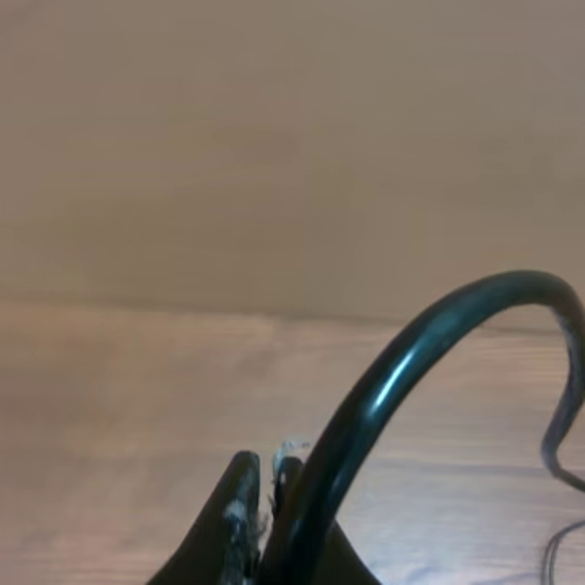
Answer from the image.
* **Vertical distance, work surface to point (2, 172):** 18.1 cm
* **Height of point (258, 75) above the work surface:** 29.0 cm
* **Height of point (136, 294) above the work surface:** 2.1 cm
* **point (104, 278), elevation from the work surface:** 4.5 cm
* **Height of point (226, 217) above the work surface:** 14.6 cm
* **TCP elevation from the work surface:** 39.7 cm
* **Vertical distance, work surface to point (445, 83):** 29.3 cm
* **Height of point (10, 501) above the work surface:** 0.0 cm
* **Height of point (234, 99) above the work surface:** 26.9 cm
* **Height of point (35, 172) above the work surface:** 18.4 cm
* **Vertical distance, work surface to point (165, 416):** 0.0 cm
